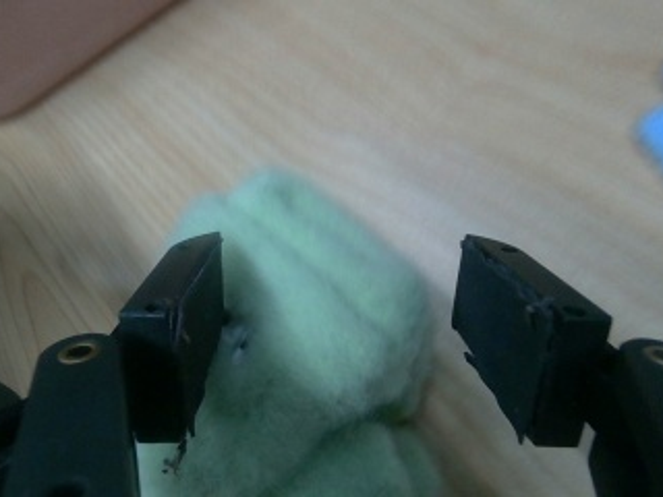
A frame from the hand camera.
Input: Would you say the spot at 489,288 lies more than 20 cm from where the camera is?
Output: No
